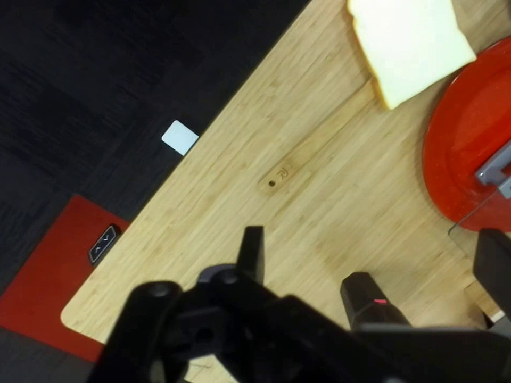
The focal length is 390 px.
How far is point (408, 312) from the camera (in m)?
0.605
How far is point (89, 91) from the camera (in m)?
1.181
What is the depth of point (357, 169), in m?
0.490
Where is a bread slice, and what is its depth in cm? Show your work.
Position in the image: (412, 39)
Opposite edges: (365, 56), (456, 19)
Size in the image = sqrt((456 - 365)**2 + (56 - 19)**2) = 98 px
True size ~ 10.2 cm
Distance = focal length * true size / size in the image = 390 * 10.2 / 98 = 40.6 cm
